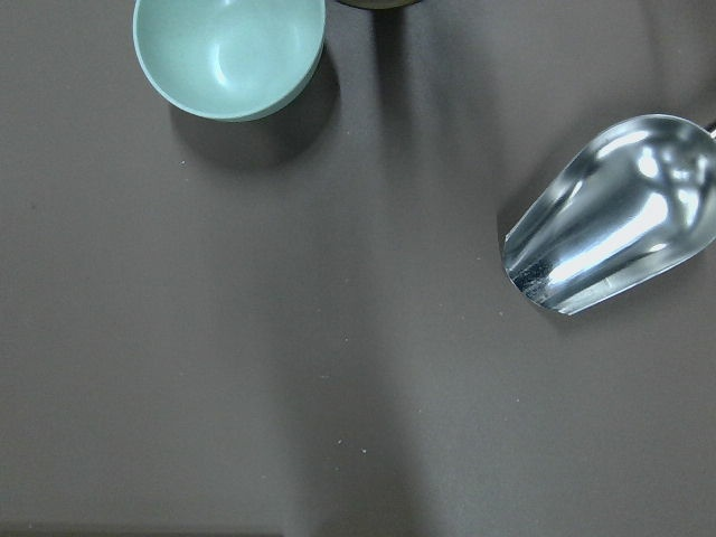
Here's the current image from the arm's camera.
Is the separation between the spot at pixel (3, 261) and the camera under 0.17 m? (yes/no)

No

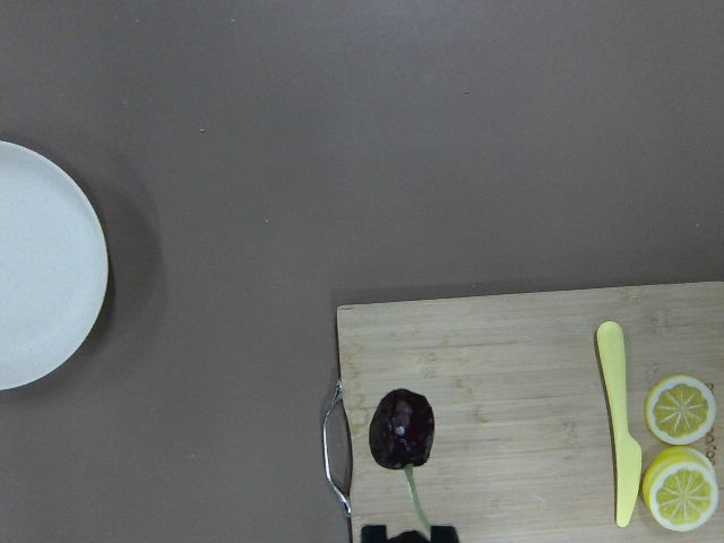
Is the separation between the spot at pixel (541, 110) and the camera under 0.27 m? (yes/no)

No

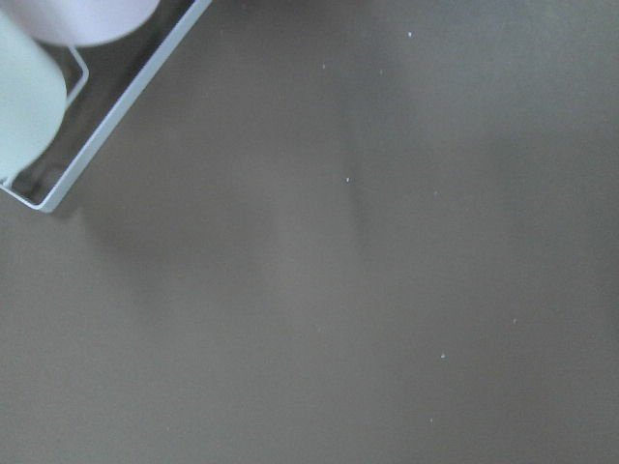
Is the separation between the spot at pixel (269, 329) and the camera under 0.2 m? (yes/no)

No

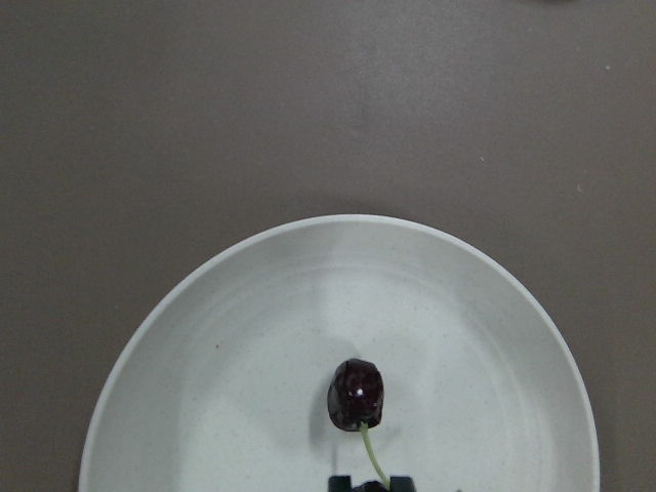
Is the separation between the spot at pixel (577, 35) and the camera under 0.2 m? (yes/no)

No

